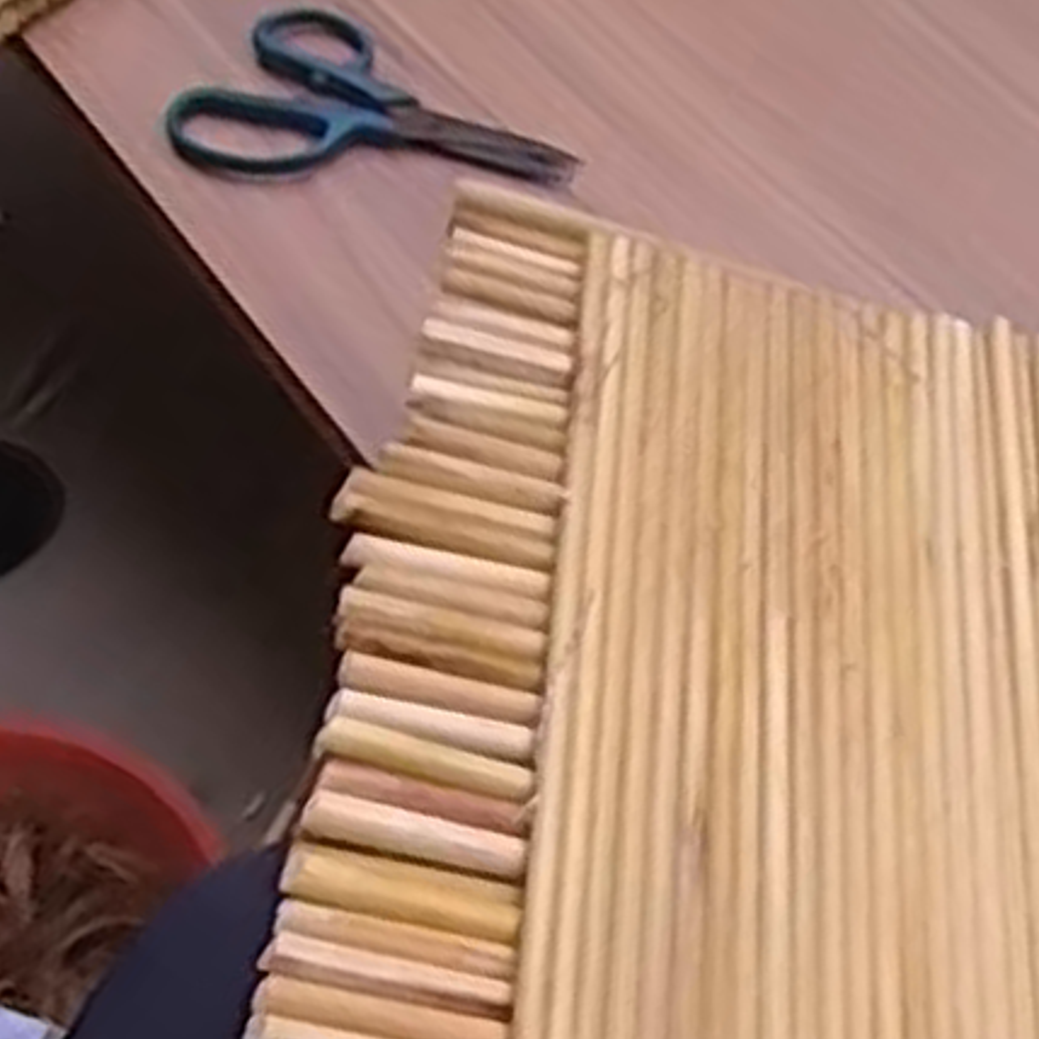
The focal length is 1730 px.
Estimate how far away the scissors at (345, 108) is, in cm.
79.6
